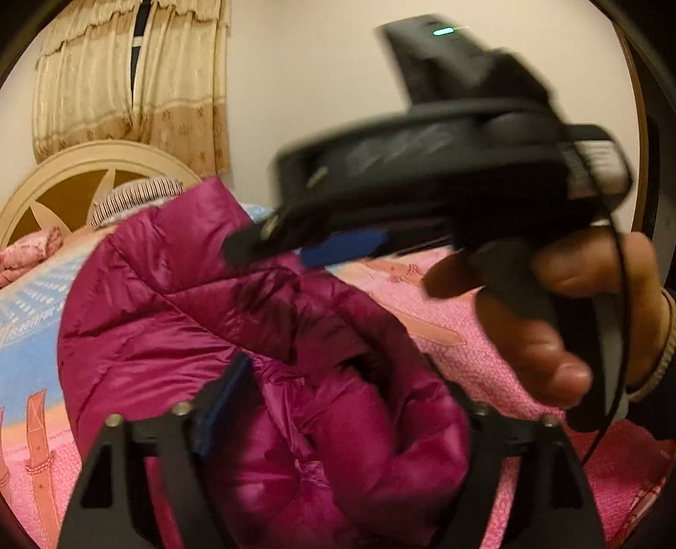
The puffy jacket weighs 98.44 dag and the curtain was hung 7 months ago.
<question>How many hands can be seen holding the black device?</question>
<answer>One hand</answer>
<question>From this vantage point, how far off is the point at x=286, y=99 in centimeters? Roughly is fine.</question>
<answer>116 cm.</answer>
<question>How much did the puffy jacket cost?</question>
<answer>Can't tell from the photo</answer>
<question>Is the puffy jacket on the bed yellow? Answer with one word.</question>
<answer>No</answer>
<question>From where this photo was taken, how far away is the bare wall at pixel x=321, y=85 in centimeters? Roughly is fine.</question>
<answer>103 cm.</answer>
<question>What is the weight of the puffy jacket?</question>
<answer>98.44 dag</answer>
